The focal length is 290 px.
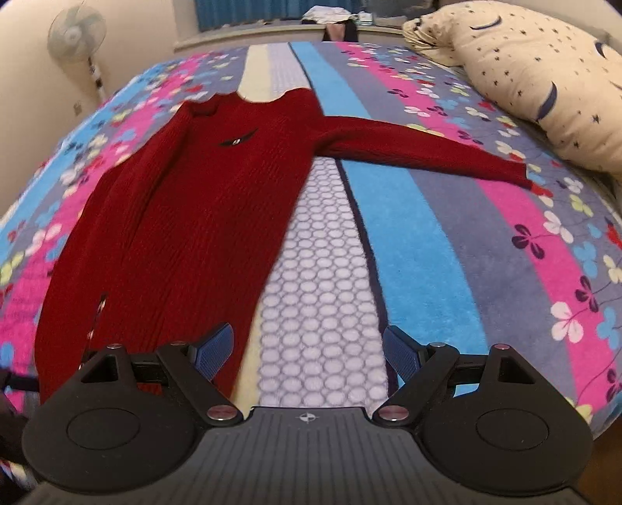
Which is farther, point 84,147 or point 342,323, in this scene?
point 84,147

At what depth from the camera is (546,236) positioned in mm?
334

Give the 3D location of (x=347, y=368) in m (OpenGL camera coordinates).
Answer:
(0.034, -0.092, -0.234)

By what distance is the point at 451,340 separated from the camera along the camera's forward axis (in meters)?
0.247

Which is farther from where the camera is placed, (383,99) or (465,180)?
(383,99)

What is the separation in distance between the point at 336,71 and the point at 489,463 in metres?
1.007

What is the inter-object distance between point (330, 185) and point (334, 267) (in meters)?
0.139

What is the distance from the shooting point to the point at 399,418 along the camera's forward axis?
54 millimetres

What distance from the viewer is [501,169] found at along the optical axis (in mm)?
418

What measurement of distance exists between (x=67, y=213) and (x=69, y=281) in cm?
20.3

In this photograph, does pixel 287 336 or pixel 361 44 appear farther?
pixel 361 44

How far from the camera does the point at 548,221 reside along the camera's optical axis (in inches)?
14.03

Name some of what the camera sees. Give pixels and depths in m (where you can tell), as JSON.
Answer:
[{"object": "bed", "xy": [447, 241], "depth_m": 0.324}, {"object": "fleece blanket", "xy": [323, 311], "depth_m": 0.268}, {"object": "dark red knitted cardigan", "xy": [187, 218]}, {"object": "cream pillow", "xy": [544, 74]}]

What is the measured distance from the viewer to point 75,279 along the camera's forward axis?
277 mm

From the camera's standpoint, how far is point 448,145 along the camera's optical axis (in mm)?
443

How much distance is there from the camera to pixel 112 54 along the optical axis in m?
1.295

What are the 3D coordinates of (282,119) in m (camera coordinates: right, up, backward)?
(-0.044, 0.240, -0.454)

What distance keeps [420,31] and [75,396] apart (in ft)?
5.296
